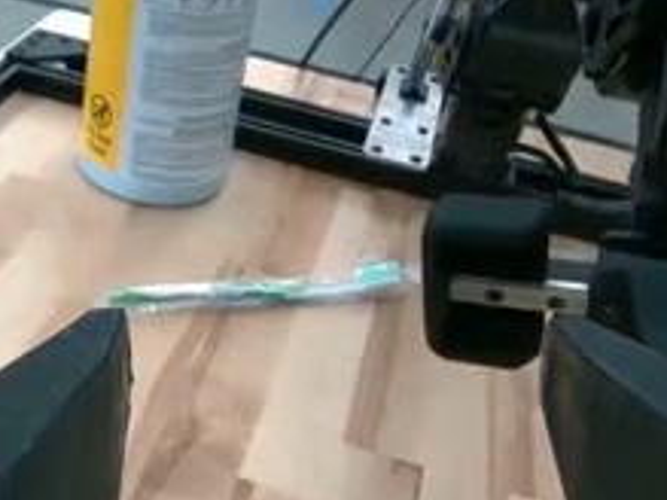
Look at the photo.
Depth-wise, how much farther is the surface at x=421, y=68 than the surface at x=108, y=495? 74.8 cm
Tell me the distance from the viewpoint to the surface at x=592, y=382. 9.7 cm
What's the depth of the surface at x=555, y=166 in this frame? 78.6 cm
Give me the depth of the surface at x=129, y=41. 60.5 cm
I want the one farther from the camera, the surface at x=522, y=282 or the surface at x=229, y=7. The surface at x=229, y=7
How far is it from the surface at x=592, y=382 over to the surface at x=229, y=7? 54.1 cm
